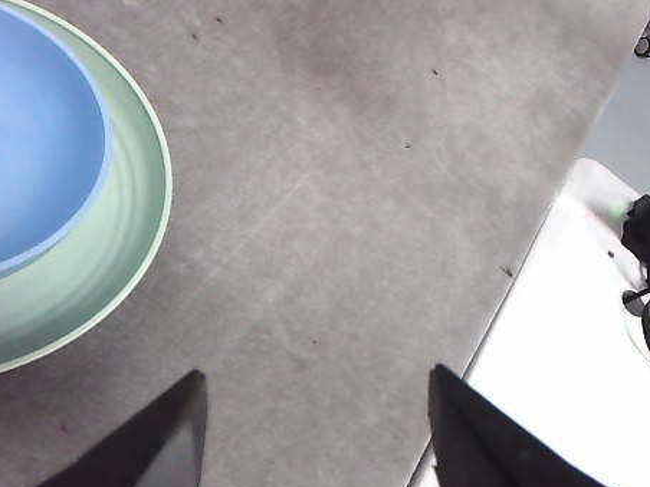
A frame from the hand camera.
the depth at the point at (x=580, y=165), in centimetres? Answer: Around 50.6 centimetres.
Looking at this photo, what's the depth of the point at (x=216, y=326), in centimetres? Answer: Estimated at 32.7 centimetres.
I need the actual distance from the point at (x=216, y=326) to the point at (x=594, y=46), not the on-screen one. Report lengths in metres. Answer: The distance is about 0.456 metres.
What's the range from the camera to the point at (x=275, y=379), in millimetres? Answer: Close to 328 millimetres.
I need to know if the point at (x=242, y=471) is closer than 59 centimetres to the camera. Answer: Yes.
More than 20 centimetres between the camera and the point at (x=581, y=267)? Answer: Yes.
